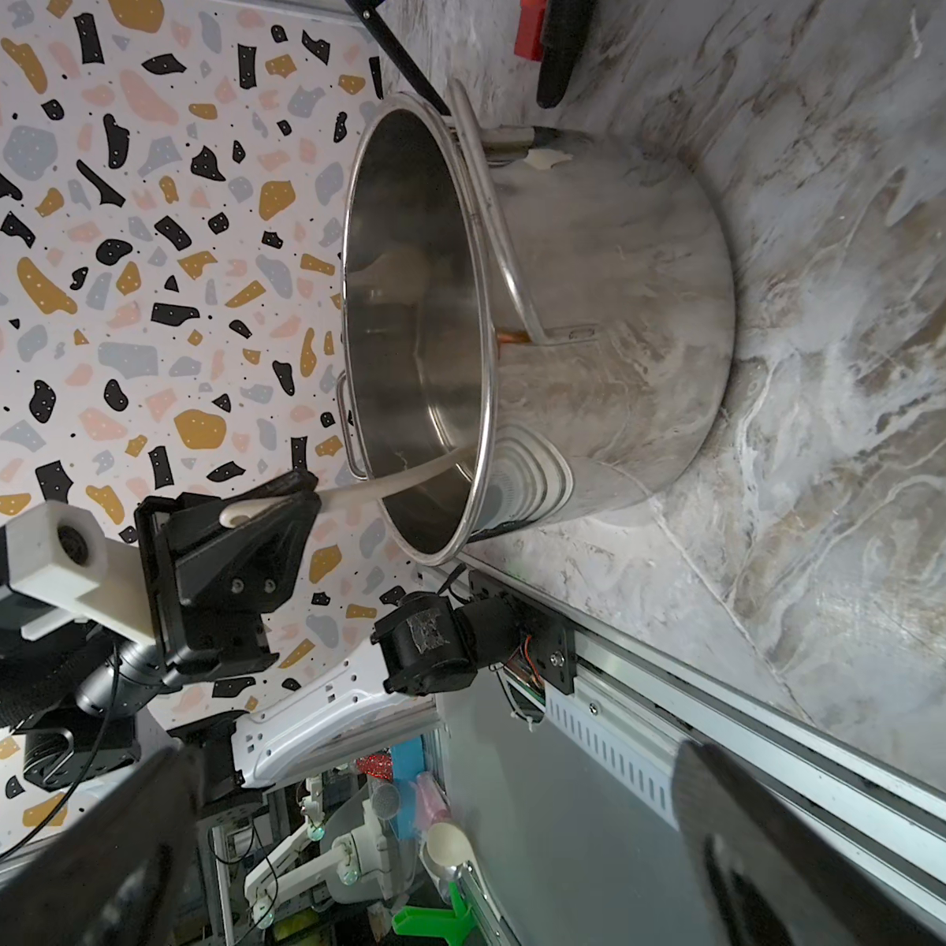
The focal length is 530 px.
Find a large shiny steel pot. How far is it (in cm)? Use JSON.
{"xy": [590, 297], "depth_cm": 25.9}
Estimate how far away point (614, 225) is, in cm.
26.7
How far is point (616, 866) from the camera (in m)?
0.480
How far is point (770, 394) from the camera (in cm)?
29.2
